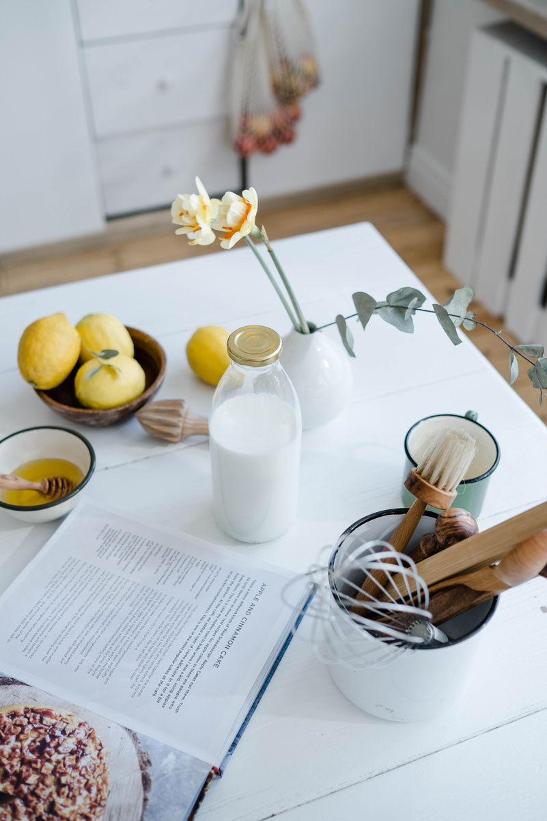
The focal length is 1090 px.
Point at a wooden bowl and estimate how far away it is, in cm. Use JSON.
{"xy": [117, 413], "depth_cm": 106.1}
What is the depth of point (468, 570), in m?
0.794
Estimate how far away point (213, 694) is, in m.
0.864
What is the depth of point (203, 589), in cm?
93.7
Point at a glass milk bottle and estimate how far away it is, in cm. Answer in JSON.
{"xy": [255, 440], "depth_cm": 91.7}
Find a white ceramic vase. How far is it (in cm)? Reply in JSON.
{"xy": [317, 375], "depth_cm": 104.8}
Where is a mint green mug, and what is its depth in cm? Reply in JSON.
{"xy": [476, 468], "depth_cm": 99.8}
